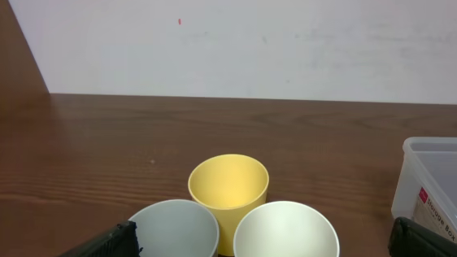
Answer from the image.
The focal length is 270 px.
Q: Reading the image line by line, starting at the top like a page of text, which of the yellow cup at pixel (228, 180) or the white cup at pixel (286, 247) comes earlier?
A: The yellow cup.
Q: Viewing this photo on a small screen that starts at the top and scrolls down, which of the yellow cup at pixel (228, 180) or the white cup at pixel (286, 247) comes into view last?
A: The white cup.
